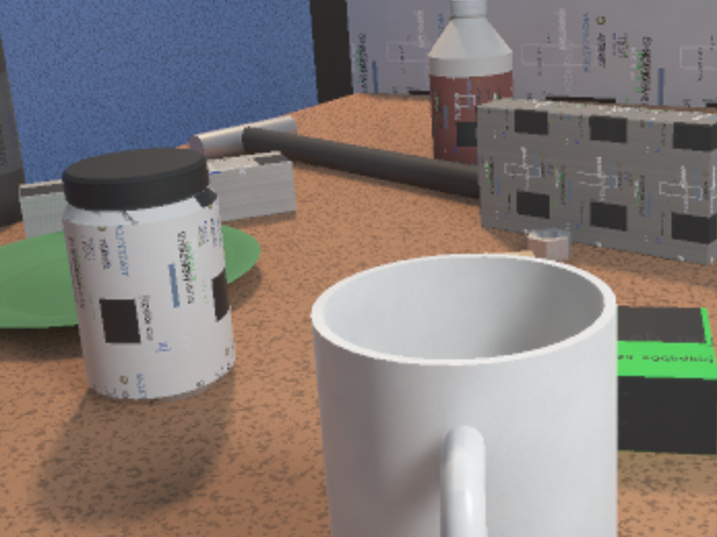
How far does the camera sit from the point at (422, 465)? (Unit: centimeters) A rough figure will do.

Roughly 25 cm

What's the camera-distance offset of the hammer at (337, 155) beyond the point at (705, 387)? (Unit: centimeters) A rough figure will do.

Roughly 49 cm

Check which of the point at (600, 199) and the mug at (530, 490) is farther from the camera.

The point at (600, 199)

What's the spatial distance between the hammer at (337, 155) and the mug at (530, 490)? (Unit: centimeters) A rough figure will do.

Roughly 65 cm

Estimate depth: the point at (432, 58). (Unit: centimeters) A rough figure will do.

Roughly 82 cm

